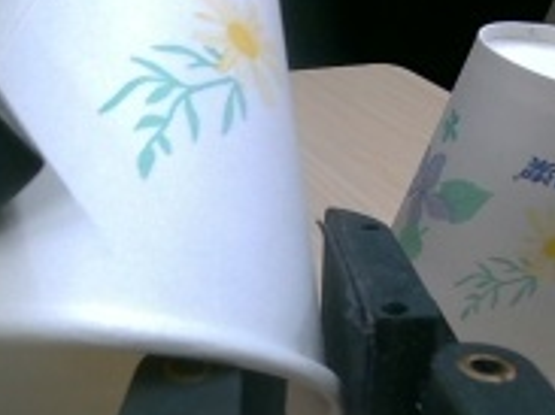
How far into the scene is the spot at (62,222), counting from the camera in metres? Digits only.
0.068
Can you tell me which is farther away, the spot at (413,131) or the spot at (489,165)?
spot at (413,131)
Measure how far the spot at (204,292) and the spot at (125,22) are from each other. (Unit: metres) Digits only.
0.035
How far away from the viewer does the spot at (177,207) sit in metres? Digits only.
0.072
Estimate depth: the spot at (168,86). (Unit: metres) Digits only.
0.078
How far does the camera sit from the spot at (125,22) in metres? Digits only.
0.080
